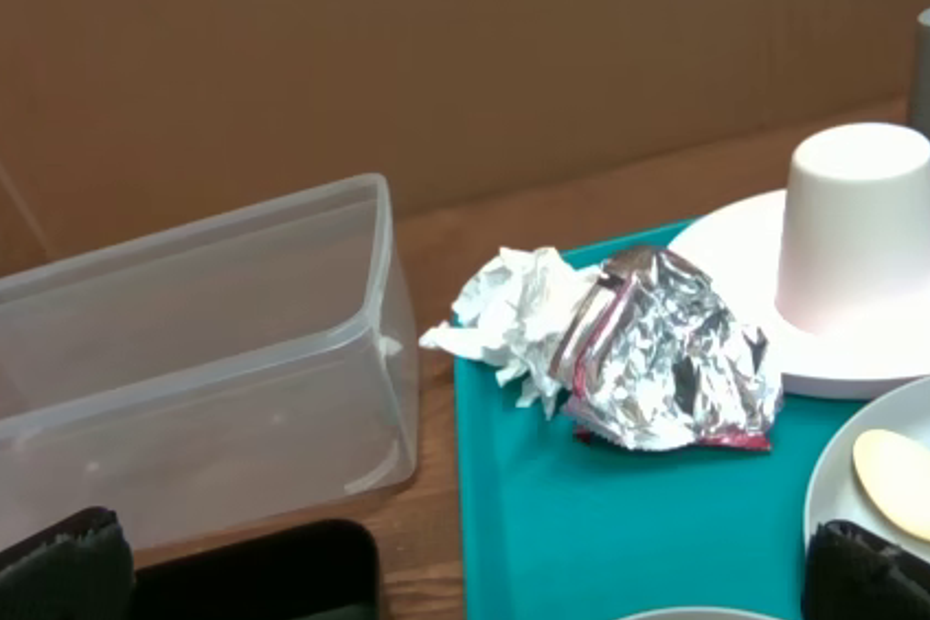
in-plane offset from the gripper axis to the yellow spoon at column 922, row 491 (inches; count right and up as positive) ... +6.4, -4.0
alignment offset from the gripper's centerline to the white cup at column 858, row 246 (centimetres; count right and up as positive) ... +17.3, -4.7
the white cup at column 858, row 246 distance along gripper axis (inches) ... 8.8
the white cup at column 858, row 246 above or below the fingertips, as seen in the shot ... above
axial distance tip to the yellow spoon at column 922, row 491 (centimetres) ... 12.5
